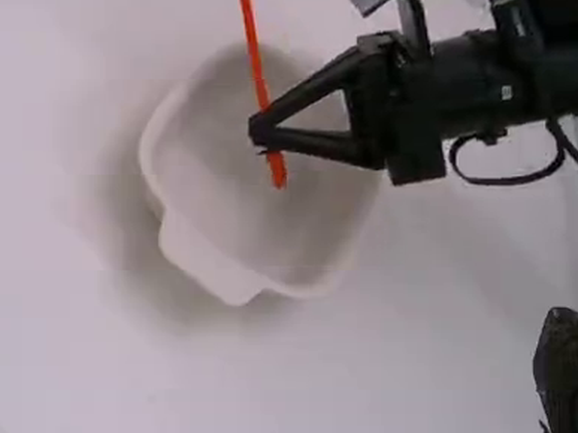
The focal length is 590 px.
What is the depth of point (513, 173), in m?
0.616
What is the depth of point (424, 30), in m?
0.309
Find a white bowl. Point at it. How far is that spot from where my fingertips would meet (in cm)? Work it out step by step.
Where the fingertips would meet: pixel (253, 344), depth ~ 9.5 cm
White bowl: pixel (245, 238), depth ~ 36.5 cm
Forward = object depth - fingertip depth = 36.5 - 9.5 = 27.0 cm
Right of the fingertips ~ -0.3 cm
Down from the fingertips ~ 3.1 cm
Straight-line distance = sqrt(forward**2 + right**2 + down**2) = sqrt(27.0**2 + (-0.3)**2 + 3.1**2) = 27.2 cm
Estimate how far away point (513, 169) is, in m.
0.624
